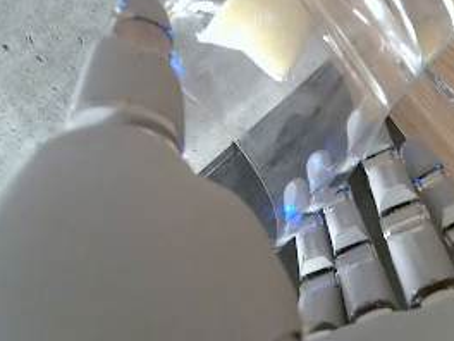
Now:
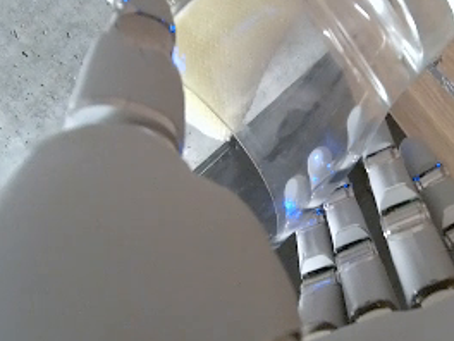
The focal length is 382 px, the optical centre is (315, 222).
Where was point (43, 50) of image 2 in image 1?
[57, 55]
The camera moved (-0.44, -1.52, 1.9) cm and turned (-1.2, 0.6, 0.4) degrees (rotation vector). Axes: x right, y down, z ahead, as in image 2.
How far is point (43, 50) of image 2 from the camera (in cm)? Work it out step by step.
Same point in image 1: (57, 55)
Lens distortion: small, but non-square pixels can throw off triangulation
Depth by eye ≈ 76.9 cm
